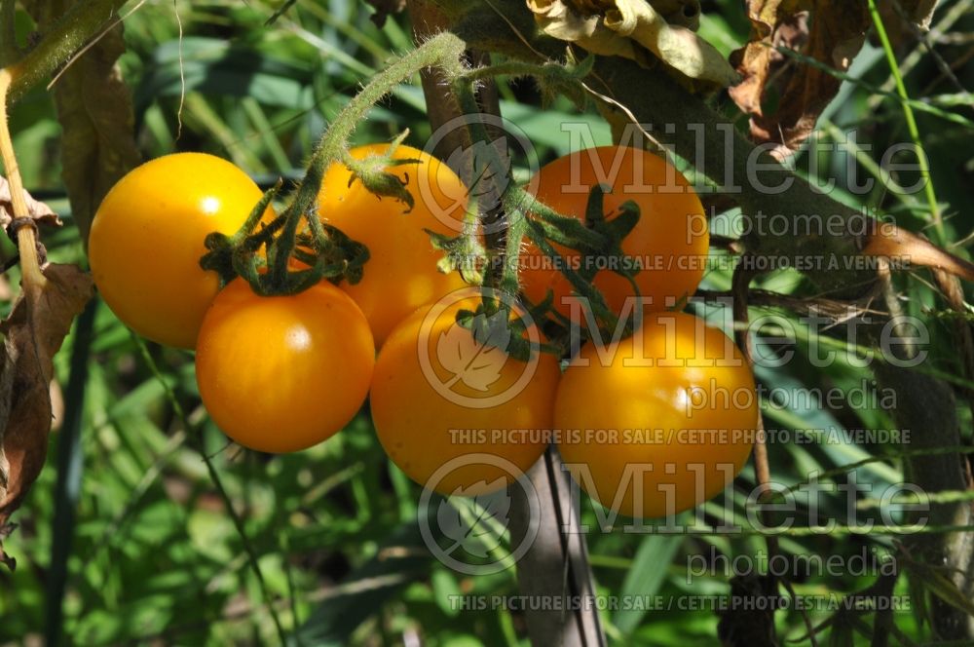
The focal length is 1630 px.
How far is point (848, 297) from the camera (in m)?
0.353
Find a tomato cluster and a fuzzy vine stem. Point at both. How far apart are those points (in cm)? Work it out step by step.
Tomato cluster: at (445, 330), depth ≈ 31.9 cm
Fuzzy vine stem: at (313, 180), depth ≈ 30.7 cm
Gap in the image plane ≈ 3.8 cm
Depth gap = 31.9 - 30.7 = 1.2 cm
Total distance = sqrt(gap in the image plane^2 + depth gap^2) = sqrt(3.8^2 + 1.2^2) = 4.0 cm
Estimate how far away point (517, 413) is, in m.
0.320
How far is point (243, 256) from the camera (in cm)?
32.2
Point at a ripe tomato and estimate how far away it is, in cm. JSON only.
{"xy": [657, 417], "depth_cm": 31.4}
